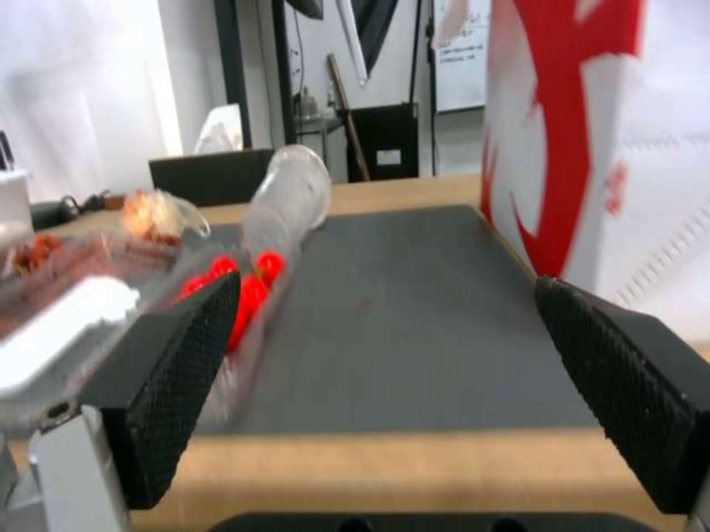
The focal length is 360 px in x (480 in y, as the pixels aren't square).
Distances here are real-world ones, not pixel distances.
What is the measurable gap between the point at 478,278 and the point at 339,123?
2.190m

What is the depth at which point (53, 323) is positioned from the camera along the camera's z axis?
255mm

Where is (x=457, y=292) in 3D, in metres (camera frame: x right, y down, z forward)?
(0.087, 0.017, 0.309)

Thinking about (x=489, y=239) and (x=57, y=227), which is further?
(x=57, y=227)

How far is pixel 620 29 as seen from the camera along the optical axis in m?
0.184

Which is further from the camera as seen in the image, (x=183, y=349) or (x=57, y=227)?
(x=57, y=227)

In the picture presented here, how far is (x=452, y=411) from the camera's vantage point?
0.194 metres

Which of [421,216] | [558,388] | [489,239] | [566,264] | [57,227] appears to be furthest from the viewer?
[57,227]

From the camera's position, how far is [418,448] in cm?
17.6

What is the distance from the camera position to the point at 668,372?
0.074 metres

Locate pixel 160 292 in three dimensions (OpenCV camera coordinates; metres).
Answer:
(-0.160, 0.016, 0.294)

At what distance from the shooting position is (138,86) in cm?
73.4

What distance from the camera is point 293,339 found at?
269 millimetres

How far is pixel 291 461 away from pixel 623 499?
0.146 metres

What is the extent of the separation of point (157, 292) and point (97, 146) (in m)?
0.709

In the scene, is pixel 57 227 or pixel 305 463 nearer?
pixel 305 463

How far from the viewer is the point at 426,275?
1.130ft

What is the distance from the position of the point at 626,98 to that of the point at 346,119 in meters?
2.550

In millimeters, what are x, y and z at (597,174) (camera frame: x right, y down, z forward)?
(140, -41, 207)

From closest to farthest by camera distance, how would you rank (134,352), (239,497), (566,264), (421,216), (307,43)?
(134,352)
(239,497)
(566,264)
(421,216)
(307,43)

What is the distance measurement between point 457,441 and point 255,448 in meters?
0.103

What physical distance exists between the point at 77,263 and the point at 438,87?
2.487 meters

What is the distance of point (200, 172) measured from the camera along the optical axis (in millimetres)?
709
